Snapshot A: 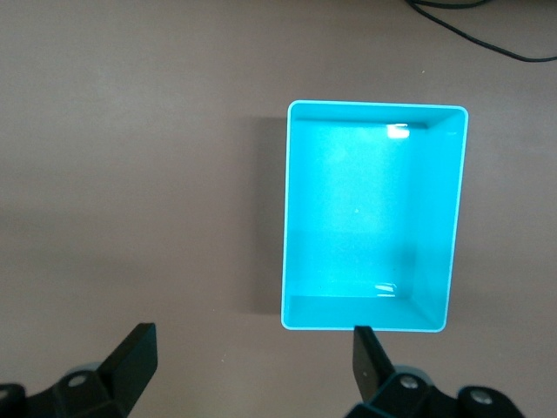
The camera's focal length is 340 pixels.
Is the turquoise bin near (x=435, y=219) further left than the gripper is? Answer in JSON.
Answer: {"result": false}
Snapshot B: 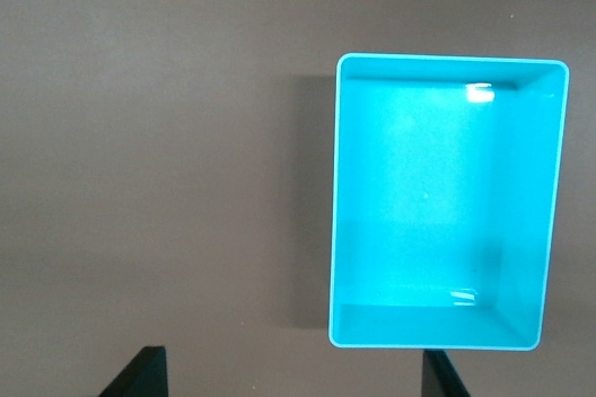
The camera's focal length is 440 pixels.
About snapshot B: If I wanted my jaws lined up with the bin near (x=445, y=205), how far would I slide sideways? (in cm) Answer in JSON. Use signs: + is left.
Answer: {"left_cm": -16.5}
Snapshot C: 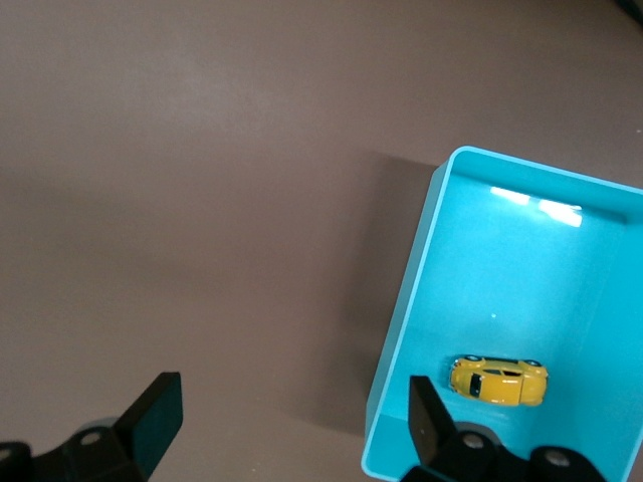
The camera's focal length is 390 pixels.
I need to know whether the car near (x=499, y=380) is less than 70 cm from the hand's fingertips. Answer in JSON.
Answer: {"result": true}
